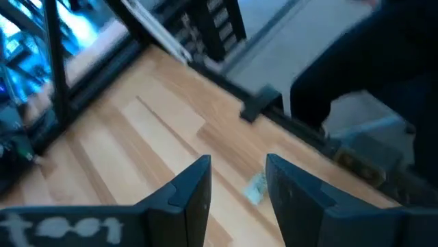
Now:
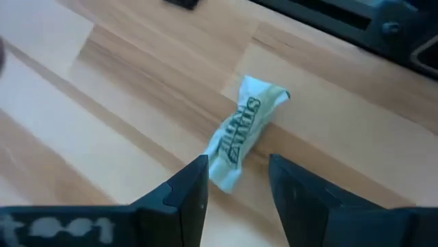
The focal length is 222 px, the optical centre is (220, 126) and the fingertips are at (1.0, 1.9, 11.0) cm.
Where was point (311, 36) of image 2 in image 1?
[303, 145]
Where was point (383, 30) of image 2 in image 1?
[330, 149]
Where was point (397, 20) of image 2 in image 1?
[335, 147]
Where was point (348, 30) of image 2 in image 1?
[318, 146]
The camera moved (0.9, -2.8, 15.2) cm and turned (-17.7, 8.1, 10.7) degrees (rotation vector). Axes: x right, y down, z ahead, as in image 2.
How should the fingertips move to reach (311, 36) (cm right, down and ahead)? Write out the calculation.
Same point in image 1: (303, 145)
Lens distortion: small
With the camera's turn undone = (303, 145) rotated by (17.7, -8.1, -10.7) degrees = (266, 64)
Disparity in x = 266 - 311 = -45 px
Pixels from centre = 266 - 220 = 46 px
Depth = (focal length * move right - pixels from centre * move ahead) / disparity = (222 * 0.9 - 46 * 15.2) / (-45) = (199.8 - 699.2) / (-45) = -499.4 / (-45) = 11.1 cm
Right of the camera = (x - centre x) * depth / focal length = (311 - 220) * 11.1 / 222 = 4.5 cm
Down from the camera = (y - centre y) * depth / focal length = (36 - 126) * 11.1 / 222 = -4.5 cm
From the fingertips = (right, down, depth) - fingertips = (4.5, -4.5, 11.1) - (1.0, 1.9, 11.0) = (3.5, -6.4, 0.1) cm
Would the fingertips close on that exact spot? no
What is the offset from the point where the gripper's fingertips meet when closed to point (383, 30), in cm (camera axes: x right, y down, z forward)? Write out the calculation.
Same point in image 1: (330, 149)
Lens distortion: small
With the camera's turn undone = (330, 149) rotated by (17.7, -8.1, -10.7) degrees = (292, 63)
Disparity in x = 292 - 383 = -91 px
Pixels from centre = 292 - 220 = 72 px
Depth = (focal length * move right - pixels from centre * move ahead) / disparity = (222 * 0.9 - 72 * 15.2) / (-91) = (199.8 - 1094.4) / (-91) = -894.6 / (-91) = 9.8 cm
Right of the camera = (x - centre x) * depth / focal length = (383 - 220) * 9.8 / 222 = 7.2 cm
Down from the camera = (y - centre y) * depth / focal length = (30 - 126) * 9.8 / 222 = -4.2 cm
From the fingertips = (right, down, depth) - fingertips = (7.2, -4.2, 9.8) - (1.0, 1.9, 11.0) = (6.2, -6.1, -1.2) cm
Would the fingertips close on that exact spot? no
